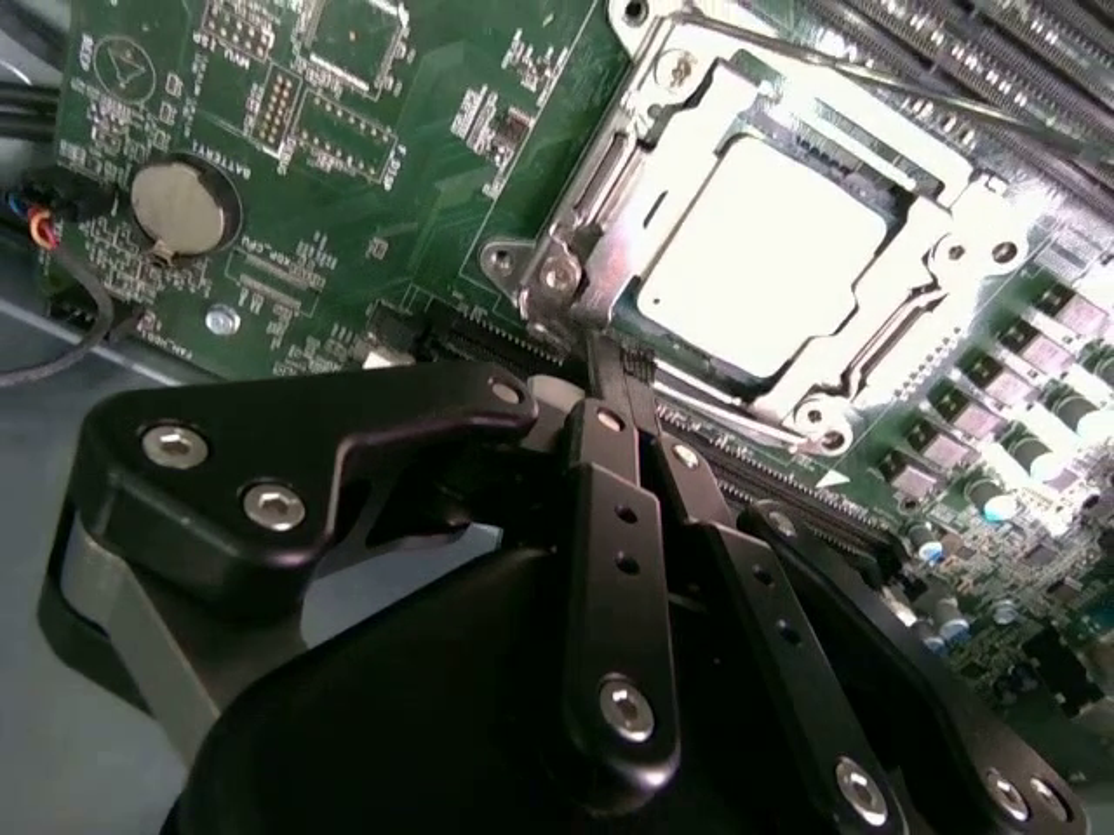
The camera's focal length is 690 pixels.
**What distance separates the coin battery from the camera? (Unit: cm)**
Roughly 14.6 centimeters.

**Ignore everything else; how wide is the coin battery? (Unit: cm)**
Roughly 2.2 centimeters.

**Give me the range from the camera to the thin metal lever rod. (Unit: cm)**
Roughly 13.0 centimeters.

